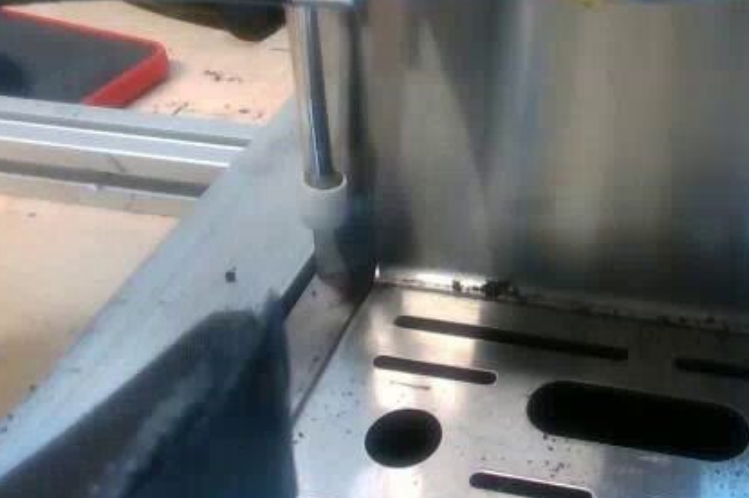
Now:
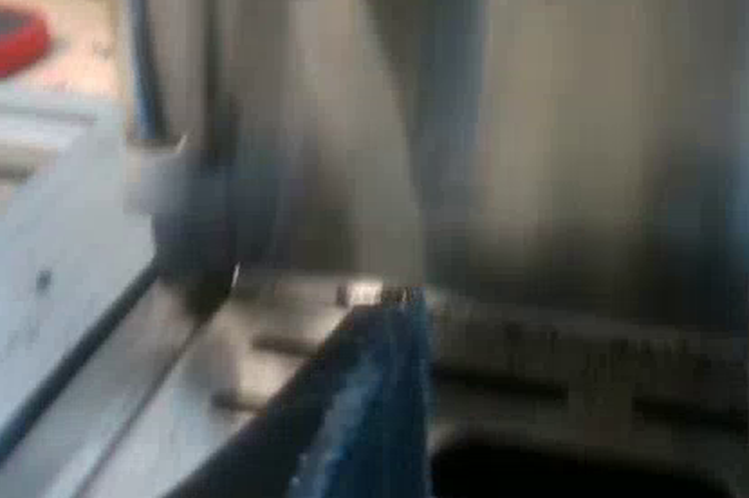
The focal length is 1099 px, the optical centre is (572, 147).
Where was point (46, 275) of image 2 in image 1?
[232, 270]
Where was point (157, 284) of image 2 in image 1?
[317, 278]
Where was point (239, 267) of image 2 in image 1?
[378, 267]
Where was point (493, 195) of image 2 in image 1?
[568, 212]
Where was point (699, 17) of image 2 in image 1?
[717, 87]
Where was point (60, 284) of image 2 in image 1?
[243, 277]
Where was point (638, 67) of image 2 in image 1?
[673, 122]
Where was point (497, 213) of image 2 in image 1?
[570, 225]
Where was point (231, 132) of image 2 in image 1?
[376, 169]
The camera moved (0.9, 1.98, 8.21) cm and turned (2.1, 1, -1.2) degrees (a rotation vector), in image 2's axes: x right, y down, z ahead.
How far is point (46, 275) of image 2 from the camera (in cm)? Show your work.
Same point in image 1: (232, 270)
Lens distortion: small
Without the rotation = (232, 270) rotated by (-2.1, -1, 1.2) degrees = (206, 304)
Parallax in x = 206 - 46 = 160 px
Pixels from centre = 206 - 572 = -366 px
Depth = (focal length × move right - pixels from centre × move ahead) / parallax = (1099 × 0.9 - (-366) × 8.21) / 160 = (989.1 - (-3004.86)) / 160 = 3993.96 / 160 = 25.0 cm
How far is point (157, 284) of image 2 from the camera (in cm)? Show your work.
Same point in image 1: (317, 278)
Lens distortion: small
Without the rotation = (317, 278) rotated by (-2.1, -1, 1.2) degrees = (292, 314)
Parallax in x = 292 - 157 = 135 px
Pixels from centre = 292 - 572 = -280 px
Depth = (focal length × move right - pixels from centre × move ahead) / parallax = (1099 × 0.9 - (-280) × 8.21) / 135 = (989.1 - (-2298.8)) / 135 = 3287.9 / 135 = 24.4 cm
